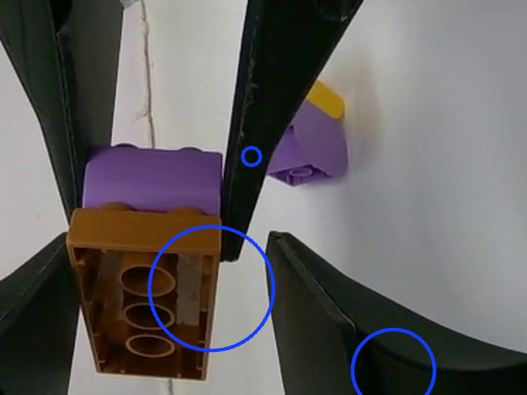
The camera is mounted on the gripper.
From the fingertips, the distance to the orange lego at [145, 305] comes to 0.9 in.
